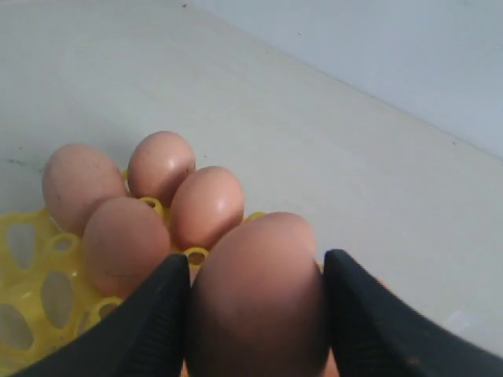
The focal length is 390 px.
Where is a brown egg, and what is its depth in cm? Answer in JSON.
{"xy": [255, 302], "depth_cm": 9.6}
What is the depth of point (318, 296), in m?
0.104
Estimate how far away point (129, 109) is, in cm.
38.3
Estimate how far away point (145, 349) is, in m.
0.076
